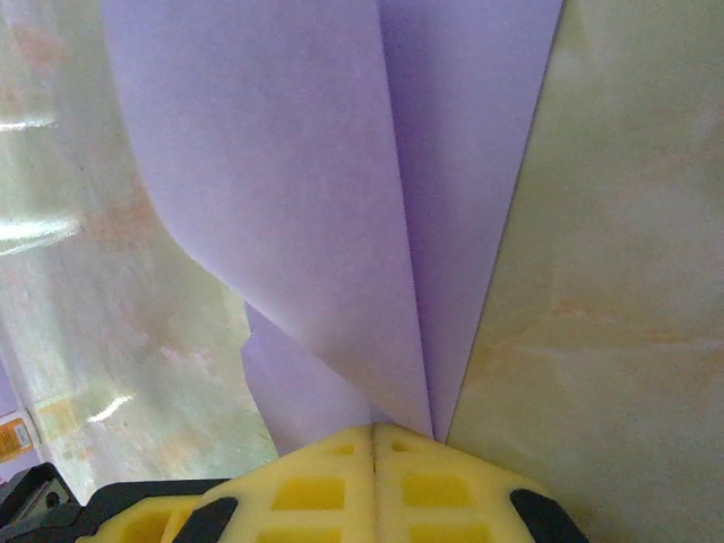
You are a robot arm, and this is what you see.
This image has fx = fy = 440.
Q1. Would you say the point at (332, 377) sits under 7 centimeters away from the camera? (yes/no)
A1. No

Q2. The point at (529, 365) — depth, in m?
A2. ~0.066 meters

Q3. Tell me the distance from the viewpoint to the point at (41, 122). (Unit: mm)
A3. ~184 millimeters

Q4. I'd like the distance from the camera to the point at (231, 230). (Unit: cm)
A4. ~9.8 centimeters

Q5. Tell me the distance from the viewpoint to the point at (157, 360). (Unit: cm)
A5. ~17.1 centimeters

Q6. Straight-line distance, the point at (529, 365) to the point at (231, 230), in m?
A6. ~0.067 meters

